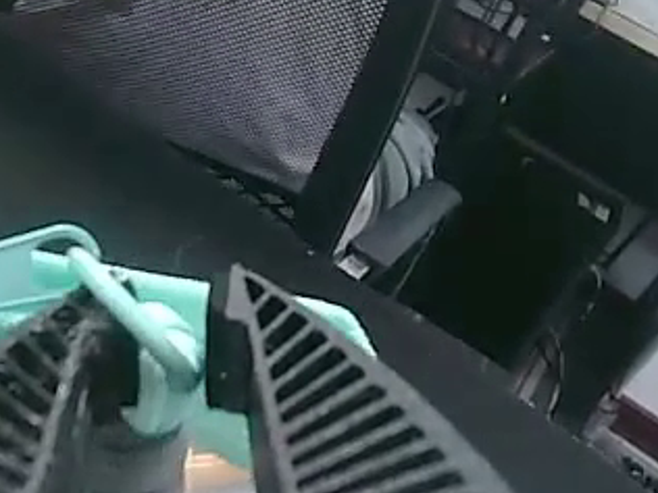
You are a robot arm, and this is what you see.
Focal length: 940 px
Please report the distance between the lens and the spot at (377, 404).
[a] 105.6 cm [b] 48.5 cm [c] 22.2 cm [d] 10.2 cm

d

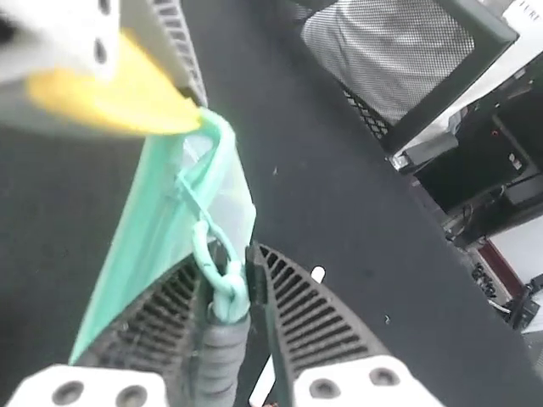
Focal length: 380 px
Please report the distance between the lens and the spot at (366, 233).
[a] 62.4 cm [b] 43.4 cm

b

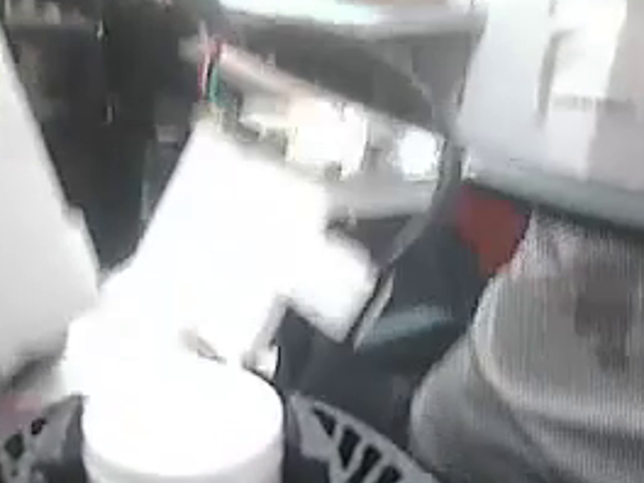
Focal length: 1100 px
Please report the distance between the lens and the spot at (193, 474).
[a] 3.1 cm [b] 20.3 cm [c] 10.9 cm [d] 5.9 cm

c

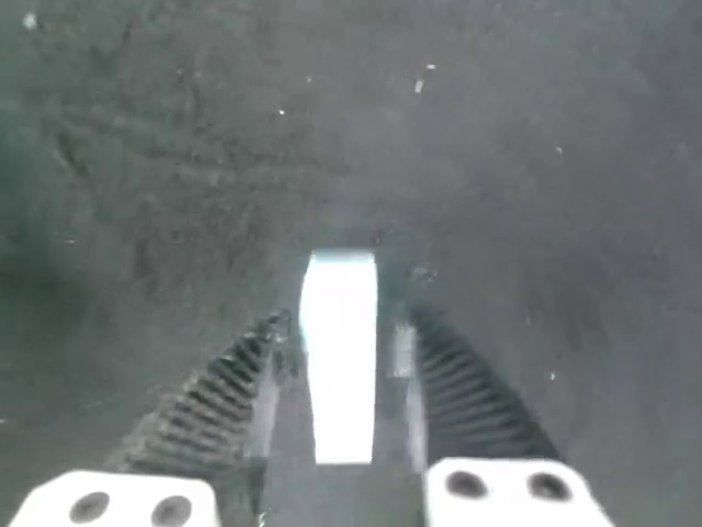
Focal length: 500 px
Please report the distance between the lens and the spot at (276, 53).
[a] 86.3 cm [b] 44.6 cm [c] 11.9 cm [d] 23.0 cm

c

